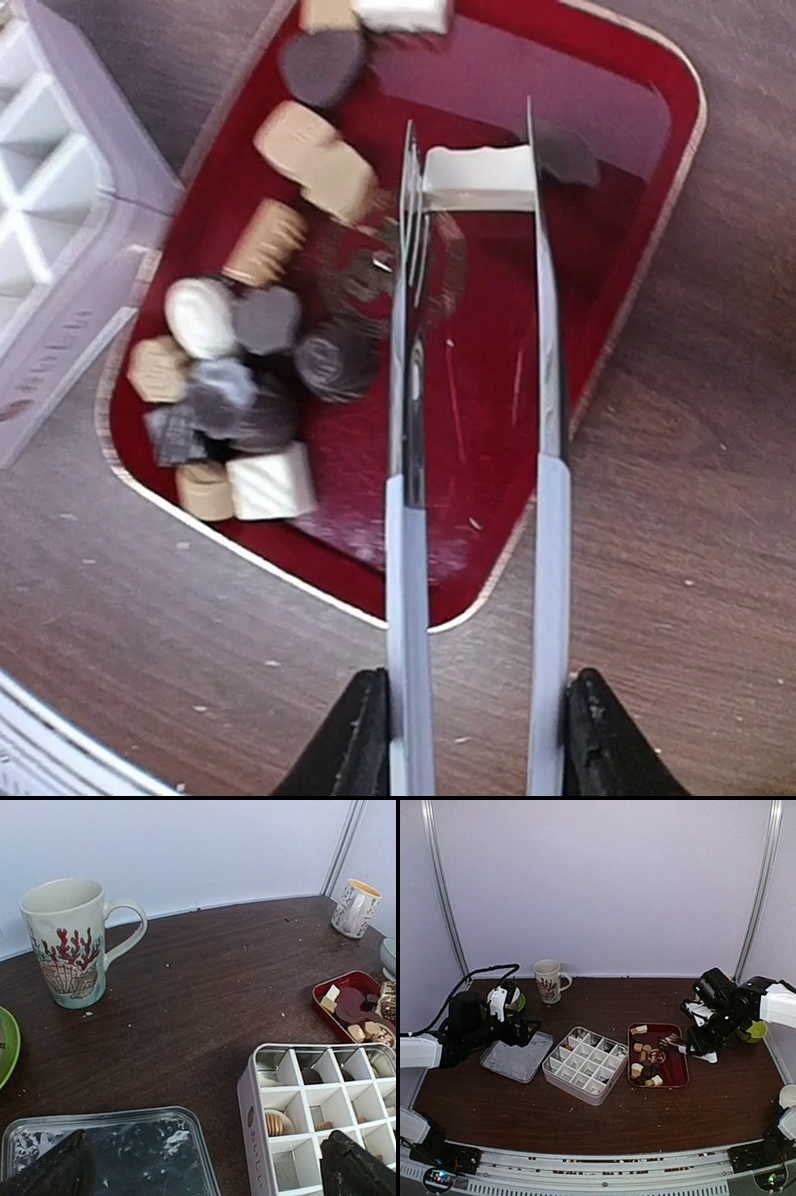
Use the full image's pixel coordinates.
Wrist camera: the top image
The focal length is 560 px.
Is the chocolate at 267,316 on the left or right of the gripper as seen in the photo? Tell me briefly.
Left, as far as I can tell.
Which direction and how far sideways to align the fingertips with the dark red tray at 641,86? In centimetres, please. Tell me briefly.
That's 6.5 cm to the right.
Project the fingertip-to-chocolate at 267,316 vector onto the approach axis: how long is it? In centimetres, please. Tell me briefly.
Around 12.0 cm to go.
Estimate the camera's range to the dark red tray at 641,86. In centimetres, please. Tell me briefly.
Roughly 19.1 cm.
